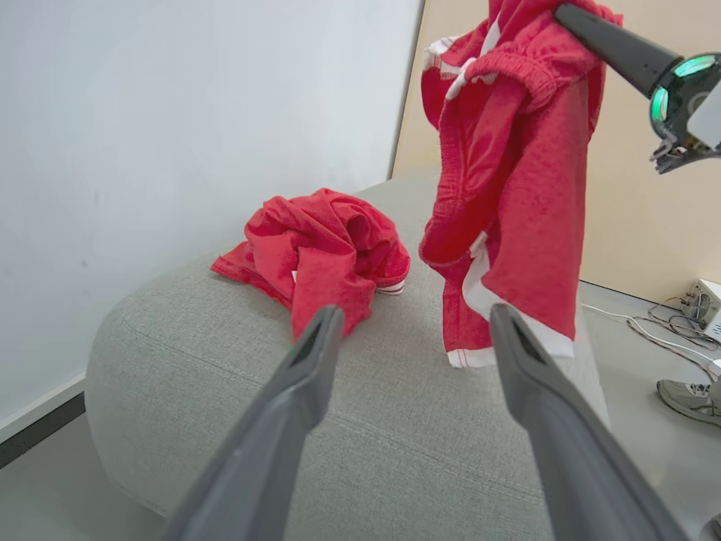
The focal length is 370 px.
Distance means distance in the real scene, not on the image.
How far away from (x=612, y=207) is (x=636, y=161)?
18.0 centimetres

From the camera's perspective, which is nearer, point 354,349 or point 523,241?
point 523,241

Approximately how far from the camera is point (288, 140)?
36.57 inches

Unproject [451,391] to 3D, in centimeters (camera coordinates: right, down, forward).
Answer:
(8.2, 11.1, 32.1)

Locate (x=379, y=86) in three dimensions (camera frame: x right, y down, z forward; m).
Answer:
(0.070, -0.632, 1.281)

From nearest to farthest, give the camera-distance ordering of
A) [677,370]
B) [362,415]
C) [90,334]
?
[362,415]
[90,334]
[677,370]

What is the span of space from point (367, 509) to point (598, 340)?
107.0 cm

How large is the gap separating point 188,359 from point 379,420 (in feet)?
0.608

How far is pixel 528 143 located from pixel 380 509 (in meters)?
0.296

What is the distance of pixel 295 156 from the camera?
978 millimetres

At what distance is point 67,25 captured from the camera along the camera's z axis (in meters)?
0.470

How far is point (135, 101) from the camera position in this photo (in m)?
0.579

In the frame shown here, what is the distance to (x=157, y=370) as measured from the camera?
35.5 centimetres

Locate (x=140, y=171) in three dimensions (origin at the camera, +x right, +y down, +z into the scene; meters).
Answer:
(-0.344, -0.156, 0.624)

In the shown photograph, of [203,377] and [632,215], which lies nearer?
[203,377]

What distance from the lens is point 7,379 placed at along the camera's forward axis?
1.736 ft

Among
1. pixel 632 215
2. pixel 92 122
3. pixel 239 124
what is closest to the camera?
pixel 92 122

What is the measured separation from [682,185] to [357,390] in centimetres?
149.9

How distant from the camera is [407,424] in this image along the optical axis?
0.301 m

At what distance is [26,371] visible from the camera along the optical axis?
0.551m

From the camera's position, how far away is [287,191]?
99.4 centimetres

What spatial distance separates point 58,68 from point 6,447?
0.519 meters

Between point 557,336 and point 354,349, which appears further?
point 354,349
